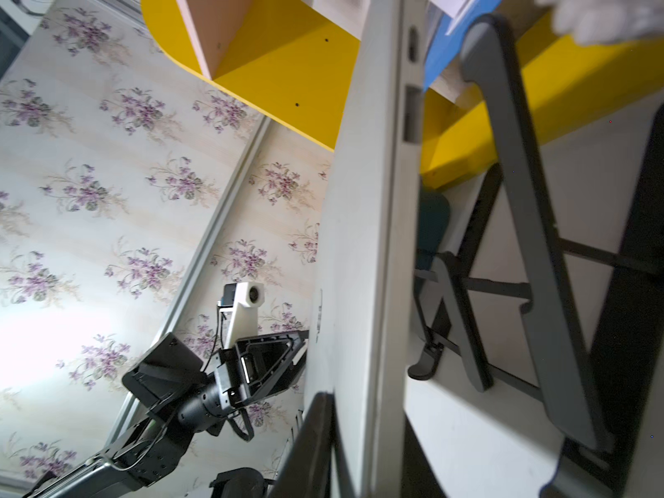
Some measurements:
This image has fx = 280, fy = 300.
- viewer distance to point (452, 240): 36.1 cm.
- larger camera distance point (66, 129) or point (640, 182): Point (66, 129).
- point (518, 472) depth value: 18.2 cm.
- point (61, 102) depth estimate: 72.5 cm.
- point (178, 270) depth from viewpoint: 75.2 cm.
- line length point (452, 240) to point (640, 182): 19.8 cm.
